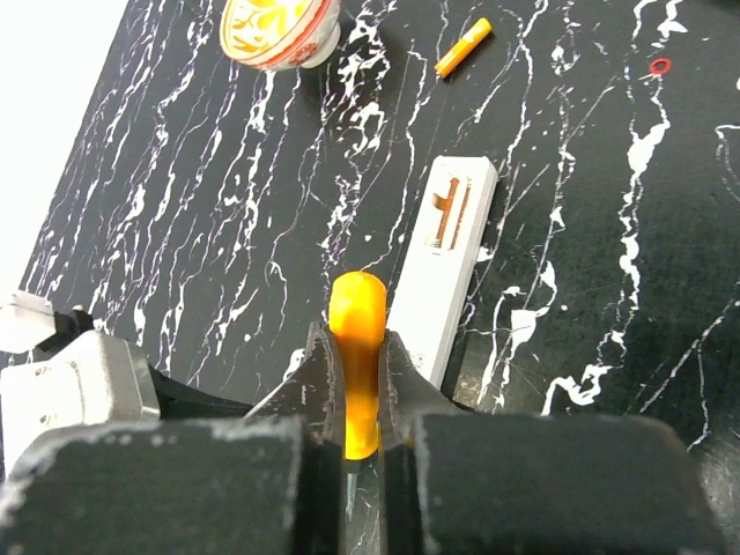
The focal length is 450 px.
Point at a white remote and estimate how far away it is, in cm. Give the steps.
Pixel: (460, 185)
Endpoints: (406, 257), (470, 275)
Apparent span = sqrt((470 - 406)**2 + (275 - 257)**2) = 66 px
Real span ~ 3.9 cm
Distance from the camera = focal length * real span / apparent span = 450 * 3.9 / 66 = 26.6 cm
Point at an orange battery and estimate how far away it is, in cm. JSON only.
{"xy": [479, 31], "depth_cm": 29.5}
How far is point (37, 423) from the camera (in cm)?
15.4
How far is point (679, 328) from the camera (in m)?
0.203
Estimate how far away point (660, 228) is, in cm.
21.7
